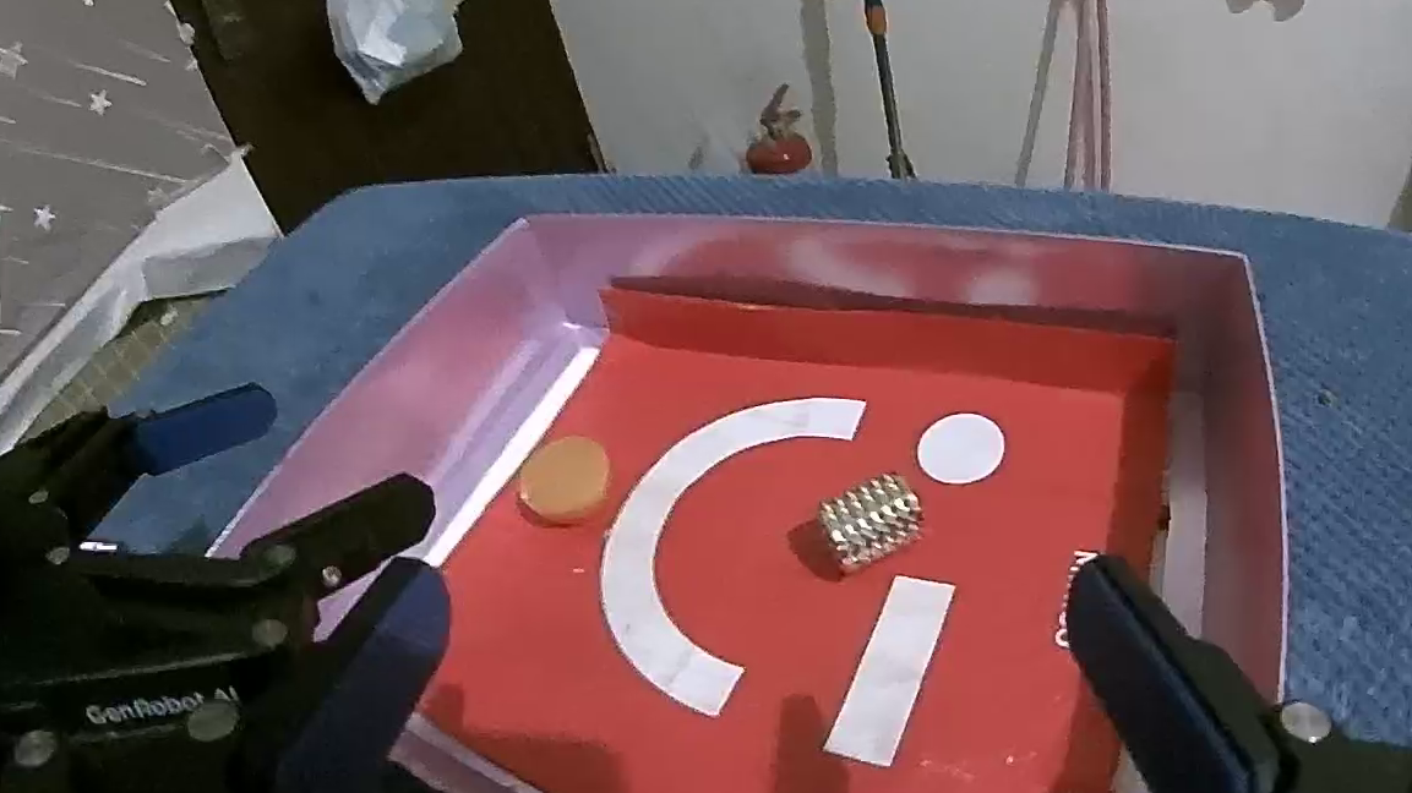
> Tallying items from right to left across the image, does the disc get tallied before the cylinder at (871, 521)?
No.
> A bar sliding in from the left side of the image would reach which one last, the cylinder at (871, 521) or the disc?
The cylinder.
